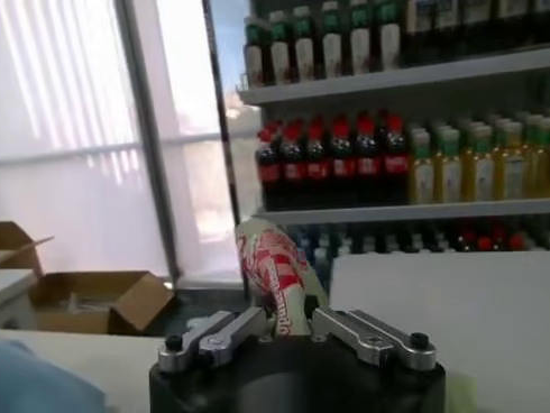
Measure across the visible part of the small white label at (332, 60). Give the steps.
Actual span ~ 10.6 cm
Opposite edges: (332, 34), (332, 76)
Span in the image = 76 - 34 = 42 px
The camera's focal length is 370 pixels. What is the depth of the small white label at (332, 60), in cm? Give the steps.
Depth = focal length * actual span / span in the image = 370 * 10.6 / 42 = 93.4 cm
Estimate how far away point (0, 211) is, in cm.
228.5
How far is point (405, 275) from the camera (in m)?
0.523
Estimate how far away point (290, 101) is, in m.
1.365
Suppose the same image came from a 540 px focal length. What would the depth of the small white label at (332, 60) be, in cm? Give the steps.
Depth = focal length * actual span / span in the image = 540 * 10.6 / 42 = 136.3 cm
